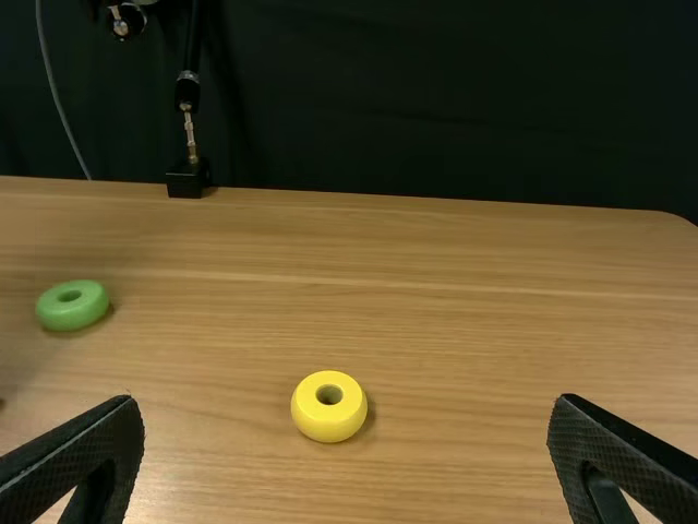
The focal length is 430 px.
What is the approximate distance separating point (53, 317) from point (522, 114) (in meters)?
0.65

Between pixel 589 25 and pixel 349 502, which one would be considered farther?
pixel 589 25

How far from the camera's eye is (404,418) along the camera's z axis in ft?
0.93

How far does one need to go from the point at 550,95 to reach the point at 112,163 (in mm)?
705

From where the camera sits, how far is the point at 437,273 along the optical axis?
1.449ft

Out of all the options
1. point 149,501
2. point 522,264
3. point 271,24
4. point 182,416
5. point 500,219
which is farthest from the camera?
point 271,24

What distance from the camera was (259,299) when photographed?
15.38 inches

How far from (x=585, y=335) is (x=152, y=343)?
0.36 metres

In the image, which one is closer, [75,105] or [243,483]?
[243,483]

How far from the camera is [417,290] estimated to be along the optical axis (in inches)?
16.29

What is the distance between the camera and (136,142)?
689mm

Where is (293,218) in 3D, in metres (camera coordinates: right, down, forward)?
(-0.061, -0.057, 0.536)

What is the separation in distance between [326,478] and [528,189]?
1.978 ft

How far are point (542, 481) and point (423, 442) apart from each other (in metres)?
0.07

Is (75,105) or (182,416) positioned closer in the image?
(182,416)

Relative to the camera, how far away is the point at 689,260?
0.49m

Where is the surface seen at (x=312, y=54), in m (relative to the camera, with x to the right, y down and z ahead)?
(-0.044, -0.310, 0.622)

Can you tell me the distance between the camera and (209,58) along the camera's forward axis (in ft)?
2.08

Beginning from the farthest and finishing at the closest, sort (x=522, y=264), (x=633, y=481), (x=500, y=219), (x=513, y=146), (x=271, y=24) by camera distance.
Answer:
(x=513, y=146) > (x=271, y=24) > (x=500, y=219) > (x=522, y=264) > (x=633, y=481)

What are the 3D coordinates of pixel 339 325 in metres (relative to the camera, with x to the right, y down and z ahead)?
(-0.002, 0.053, 0.362)

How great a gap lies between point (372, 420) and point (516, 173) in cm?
54.2

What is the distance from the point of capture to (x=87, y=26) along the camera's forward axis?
0.60m

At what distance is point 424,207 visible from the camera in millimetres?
585
